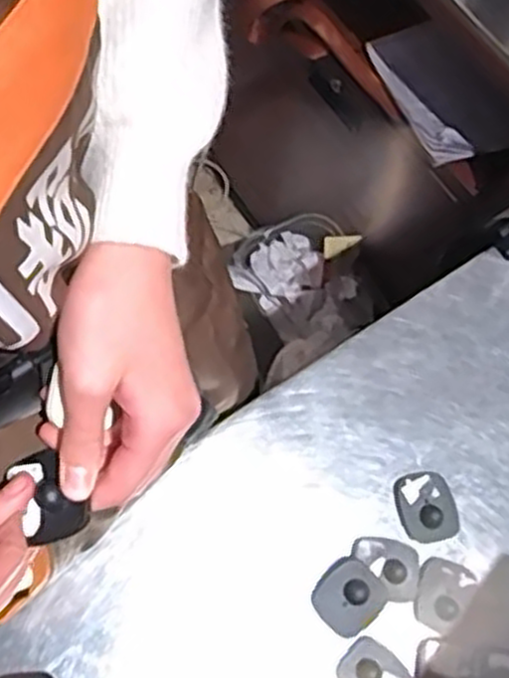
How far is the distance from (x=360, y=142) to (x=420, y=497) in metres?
0.633

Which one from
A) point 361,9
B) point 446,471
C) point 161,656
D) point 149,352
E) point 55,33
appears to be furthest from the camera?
point 361,9

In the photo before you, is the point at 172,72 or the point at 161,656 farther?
the point at 161,656

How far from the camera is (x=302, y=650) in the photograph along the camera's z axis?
0.559 m

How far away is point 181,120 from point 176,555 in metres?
0.329

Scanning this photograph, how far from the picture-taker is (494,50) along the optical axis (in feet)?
2.470

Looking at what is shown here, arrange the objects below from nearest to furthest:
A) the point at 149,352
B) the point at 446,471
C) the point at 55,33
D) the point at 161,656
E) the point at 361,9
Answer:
the point at 55,33, the point at 149,352, the point at 161,656, the point at 446,471, the point at 361,9

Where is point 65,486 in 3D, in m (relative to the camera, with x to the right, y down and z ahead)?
(-0.086, 0.066, 0.358)

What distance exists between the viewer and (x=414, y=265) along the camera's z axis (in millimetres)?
1128

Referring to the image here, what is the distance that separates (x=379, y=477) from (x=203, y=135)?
316 millimetres

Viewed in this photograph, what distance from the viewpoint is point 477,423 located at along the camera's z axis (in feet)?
2.037

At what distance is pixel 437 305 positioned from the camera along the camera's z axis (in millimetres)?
643

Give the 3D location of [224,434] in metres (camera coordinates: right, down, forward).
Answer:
(-0.024, 0.070, 0.596)

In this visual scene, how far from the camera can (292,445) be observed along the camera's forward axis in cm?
59.7

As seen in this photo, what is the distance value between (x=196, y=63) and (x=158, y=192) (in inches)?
2.74

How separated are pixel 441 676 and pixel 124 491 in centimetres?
30.0

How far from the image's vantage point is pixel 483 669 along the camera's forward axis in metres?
0.560

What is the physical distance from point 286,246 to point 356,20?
373 mm

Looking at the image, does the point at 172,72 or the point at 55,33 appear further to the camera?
the point at 172,72

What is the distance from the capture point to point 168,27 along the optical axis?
1.191 feet

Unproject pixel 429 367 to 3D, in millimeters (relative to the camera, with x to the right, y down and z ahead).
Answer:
(135, 20, 631)

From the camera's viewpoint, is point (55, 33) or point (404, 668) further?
point (404, 668)

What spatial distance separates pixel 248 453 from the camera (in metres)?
0.594
